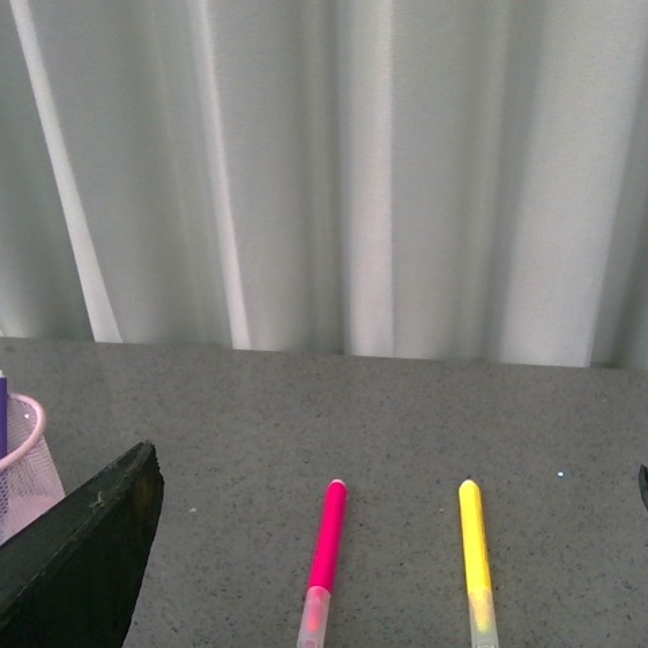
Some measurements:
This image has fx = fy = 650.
Input: Going to the pink pen at x=324, y=547 after the yellow marker at x=473, y=556, would the gripper head left or right?
Output: Left
Input: If this photo were mirrored by mistake, on which side of the yellow marker at x=473, y=556 would the pink pen at x=324, y=547 appear, left or right?
Output: Right
